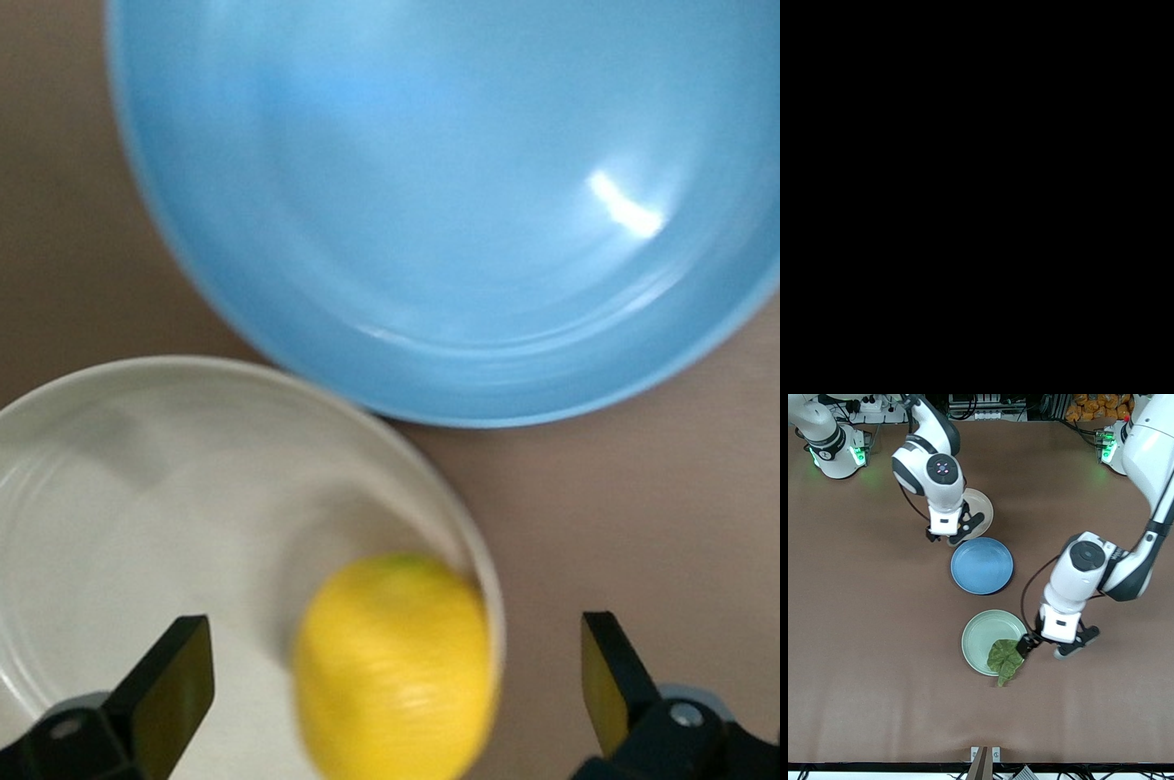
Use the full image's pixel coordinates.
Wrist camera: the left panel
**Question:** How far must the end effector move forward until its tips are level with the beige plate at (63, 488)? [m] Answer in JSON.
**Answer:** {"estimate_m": 0.053}

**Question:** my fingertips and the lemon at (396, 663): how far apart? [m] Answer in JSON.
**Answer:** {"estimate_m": 0.015}

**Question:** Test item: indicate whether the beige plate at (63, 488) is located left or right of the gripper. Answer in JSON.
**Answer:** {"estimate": "left"}

